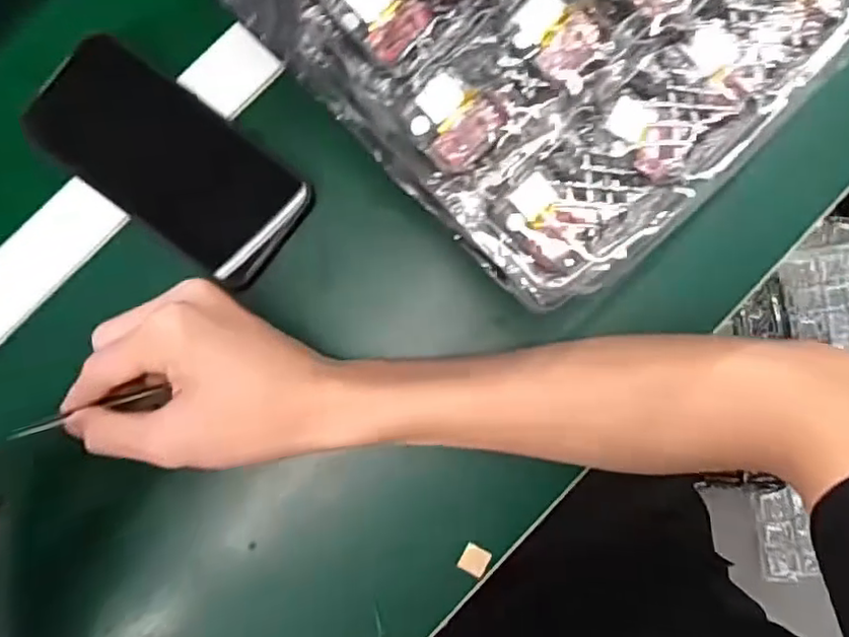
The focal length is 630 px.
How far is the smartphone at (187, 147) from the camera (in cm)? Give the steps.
Edge pixels: (54, 73), (283, 245)
Actual span parallel to the image plane ≈ 16.8 cm
Span in pixels = √((283 − 54)² + (245 − 73)²) = 286 px
Depth = focal length × actual span ÷ span in pixels = 630 × 16.8 ÷ 286 = 37.0 cm
